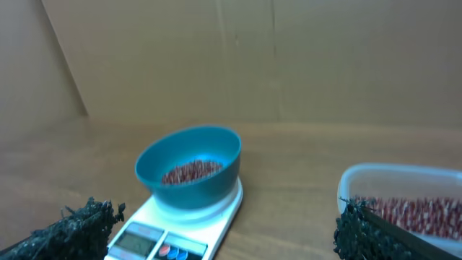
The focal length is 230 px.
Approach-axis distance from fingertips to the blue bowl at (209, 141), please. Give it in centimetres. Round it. 32 centimetres
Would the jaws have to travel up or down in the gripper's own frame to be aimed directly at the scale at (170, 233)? down
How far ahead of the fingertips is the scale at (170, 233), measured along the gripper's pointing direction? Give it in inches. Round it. 7 inches
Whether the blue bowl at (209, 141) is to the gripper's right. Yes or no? no
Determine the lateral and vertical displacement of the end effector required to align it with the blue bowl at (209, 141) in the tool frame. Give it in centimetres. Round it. left by 4 centimetres / down by 13 centimetres
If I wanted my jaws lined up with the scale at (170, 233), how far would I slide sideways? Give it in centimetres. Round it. left by 8 centimetres
